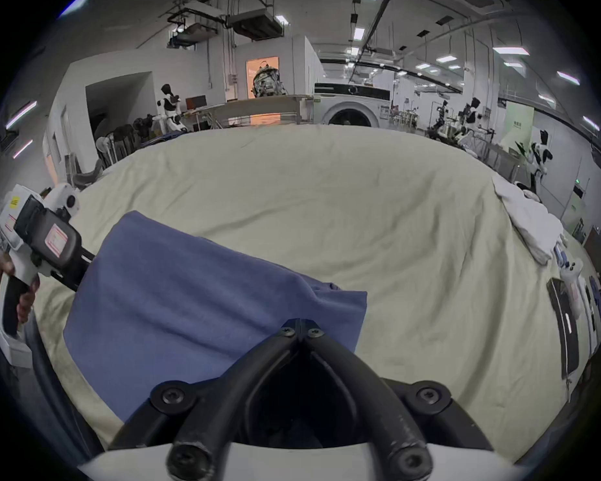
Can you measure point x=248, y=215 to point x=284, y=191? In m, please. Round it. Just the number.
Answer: 0.07
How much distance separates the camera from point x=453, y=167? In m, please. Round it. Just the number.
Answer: 0.37
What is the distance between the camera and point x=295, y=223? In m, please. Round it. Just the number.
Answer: 0.20
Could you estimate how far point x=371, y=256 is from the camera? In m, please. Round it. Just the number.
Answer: 0.16
